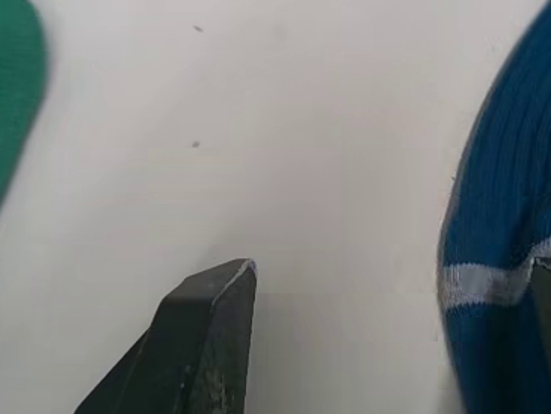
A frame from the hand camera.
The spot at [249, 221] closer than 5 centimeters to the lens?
no

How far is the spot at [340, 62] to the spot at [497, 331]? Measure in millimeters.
68

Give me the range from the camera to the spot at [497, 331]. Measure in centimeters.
10.7

